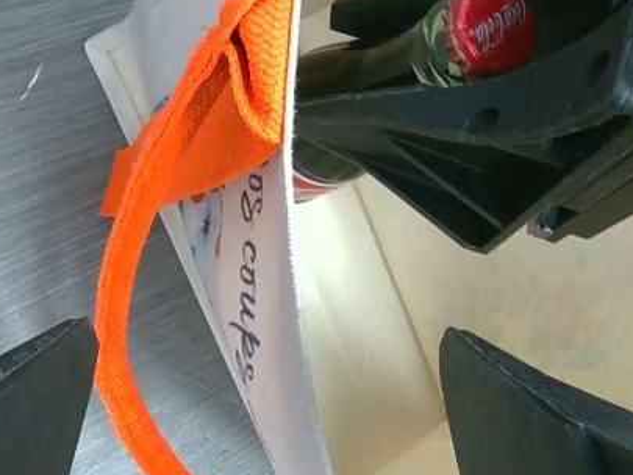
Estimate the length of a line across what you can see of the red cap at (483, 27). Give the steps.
Actual size ~ 2.4 cm
Edges: (444, 37), (532, 15)
Apparent size = sqrt((532 - 444)**2 + (37 - 15)**2) = 91 px
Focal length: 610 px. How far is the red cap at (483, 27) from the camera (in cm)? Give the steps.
Depth = focal length * actual size / apparent size = 610 * 2.4 / 91 = 16.1 cm
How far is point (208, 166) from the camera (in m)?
0.160
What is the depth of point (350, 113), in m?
0.184
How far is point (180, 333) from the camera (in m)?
0.370
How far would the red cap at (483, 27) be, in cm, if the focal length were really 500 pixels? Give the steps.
Depth = focal length * actual size / apparent size = 500 * 2.4 / 91 = 13.2 cm
